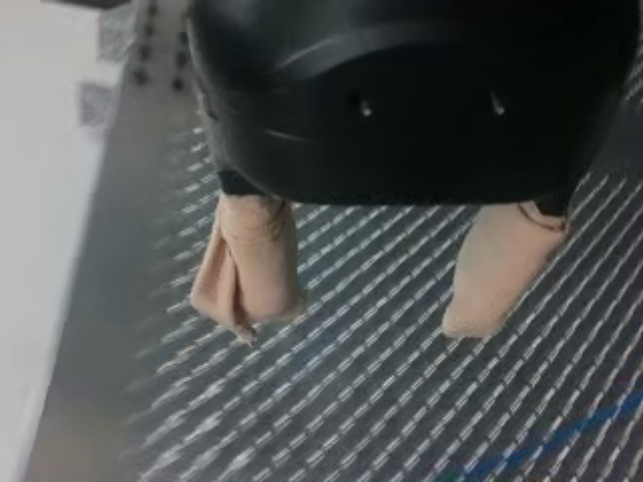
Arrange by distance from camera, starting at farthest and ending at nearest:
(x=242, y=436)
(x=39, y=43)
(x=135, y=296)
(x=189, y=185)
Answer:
(x=39, y=43), (x=189, y=185), (x=135, y=296), (x=242, y=436)

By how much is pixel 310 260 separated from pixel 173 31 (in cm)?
25.6

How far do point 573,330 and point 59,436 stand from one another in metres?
0.36

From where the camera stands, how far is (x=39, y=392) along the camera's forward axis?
1.113 ft

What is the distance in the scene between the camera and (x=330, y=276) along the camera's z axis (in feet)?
1.42

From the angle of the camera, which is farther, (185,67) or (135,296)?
(185,67)

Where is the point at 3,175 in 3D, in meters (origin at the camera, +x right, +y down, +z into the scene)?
(-0.212, -0.043, 0.418)

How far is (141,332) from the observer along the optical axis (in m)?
0.38

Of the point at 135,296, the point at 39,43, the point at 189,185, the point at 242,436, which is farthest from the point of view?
the point at 39,43

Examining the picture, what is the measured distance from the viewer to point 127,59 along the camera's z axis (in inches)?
20.16

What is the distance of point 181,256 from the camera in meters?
0.41

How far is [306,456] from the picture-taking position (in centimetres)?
35.3

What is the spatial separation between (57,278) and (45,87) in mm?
173

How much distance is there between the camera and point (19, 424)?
0.33 metres

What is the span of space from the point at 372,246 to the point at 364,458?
162mm

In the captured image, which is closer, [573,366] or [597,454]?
[597,454]

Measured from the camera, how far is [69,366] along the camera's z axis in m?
0.35

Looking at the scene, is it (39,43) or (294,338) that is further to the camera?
(39,43)

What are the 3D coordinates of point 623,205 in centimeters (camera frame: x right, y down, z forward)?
(28.4, -3.3, 56.6)

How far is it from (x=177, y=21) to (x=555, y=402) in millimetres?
446

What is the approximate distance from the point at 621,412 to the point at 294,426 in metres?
0.24

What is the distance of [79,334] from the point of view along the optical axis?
1.195ft

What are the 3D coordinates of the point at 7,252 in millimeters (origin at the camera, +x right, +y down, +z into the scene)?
(-193, 7, 385)
